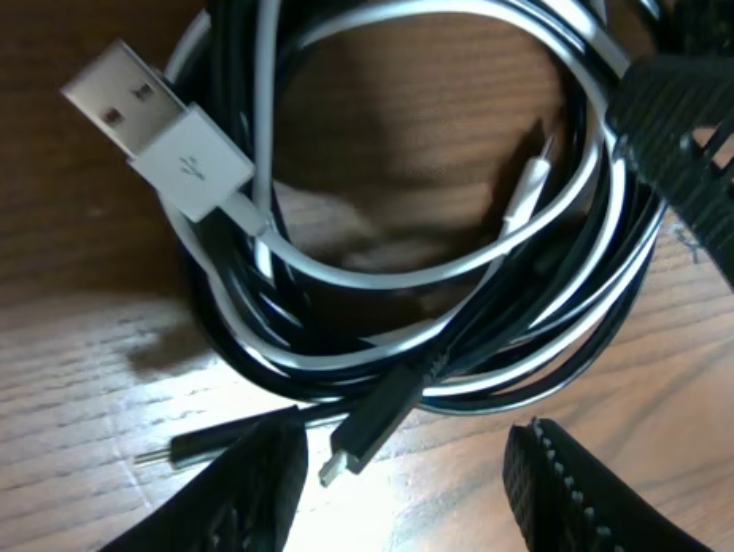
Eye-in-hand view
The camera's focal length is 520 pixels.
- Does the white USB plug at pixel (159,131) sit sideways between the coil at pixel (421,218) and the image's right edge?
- no
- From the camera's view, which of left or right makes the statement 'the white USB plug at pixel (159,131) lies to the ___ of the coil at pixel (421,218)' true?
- left
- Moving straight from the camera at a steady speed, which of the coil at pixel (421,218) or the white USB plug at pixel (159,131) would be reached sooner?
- the white USB plug
